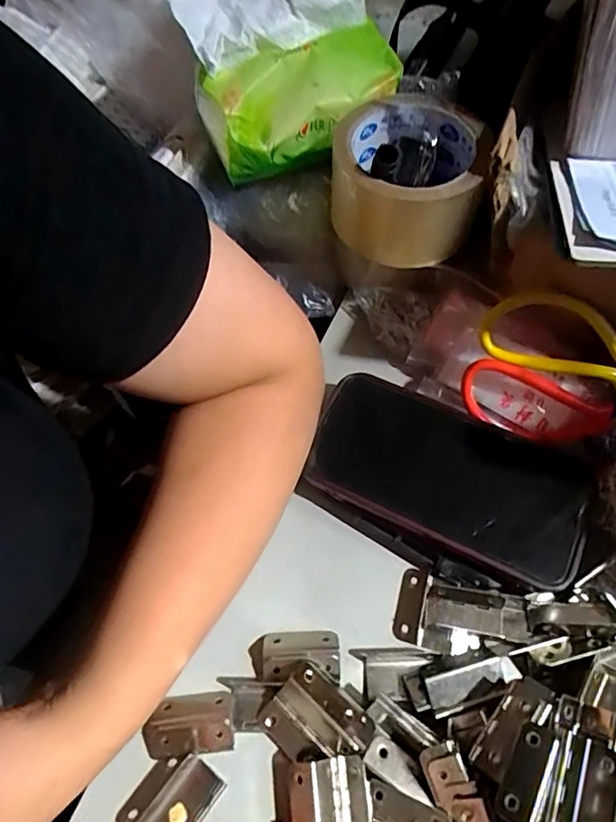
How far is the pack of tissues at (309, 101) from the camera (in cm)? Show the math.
Edge pixels: (205, 128), (401, 72)
Actual span ~ 14.3 cm
Span in pixels = sqrt((401 - 205)**2 + (128 - 72)**2) = 204 px
Focal length ~ 540 px
Depth = focal length * actual span / span in pixels = 540 * 14.3 / 204 = 37.9 cm
